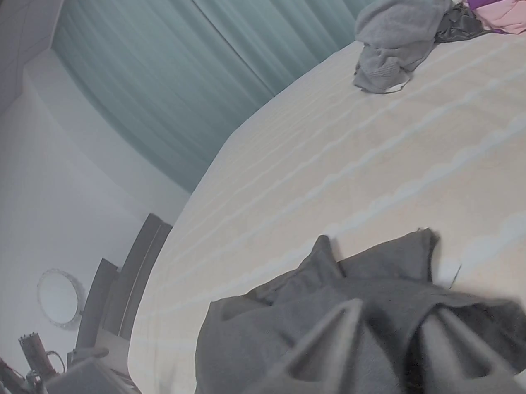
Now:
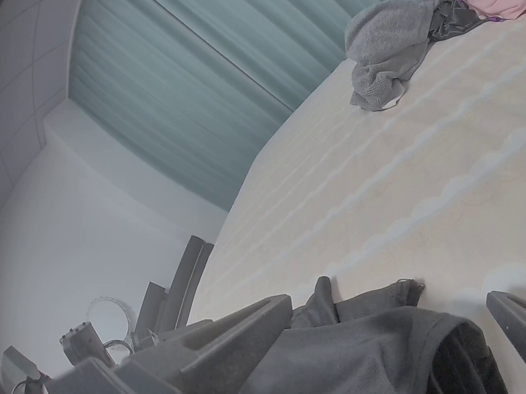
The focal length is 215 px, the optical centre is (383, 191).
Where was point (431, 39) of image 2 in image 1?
[436, 39]
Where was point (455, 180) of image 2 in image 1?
[465, 150]
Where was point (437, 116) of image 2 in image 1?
[445, 100]
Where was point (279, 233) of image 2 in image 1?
[261, 202]
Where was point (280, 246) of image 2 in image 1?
[263, 214]
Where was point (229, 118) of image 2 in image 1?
[207, 92]
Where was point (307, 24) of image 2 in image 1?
[305, 9]
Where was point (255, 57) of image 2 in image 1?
[246, 32]
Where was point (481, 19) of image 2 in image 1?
[486, 30]
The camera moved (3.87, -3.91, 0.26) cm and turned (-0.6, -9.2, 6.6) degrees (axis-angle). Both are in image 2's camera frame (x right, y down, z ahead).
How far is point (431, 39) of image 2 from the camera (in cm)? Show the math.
Same point in image 1: (436, 39)
Lens distortion: too large to triangulate
Depth by eye: about 34.6 cm
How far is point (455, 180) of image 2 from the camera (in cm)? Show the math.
Same point in image 1: (465, 150)
Lens distortion: small
Corrected for the turn = (465, 150) rotated by (0.6, 9.2, -6.6) degrees = (502, 132)
Disparity in y = 132 - 180 = -48 px
Pixels from centre = 132 - 191 = -59 px
Depth = (focal length * move down - pixels from centre * move ahead) / disparity = (215 * (-3.91) - (-59) * 0.26) / (-48) = (-840.65 - (-15.34)) / (-48) = -825.31 / (-48) = 17.2 cm
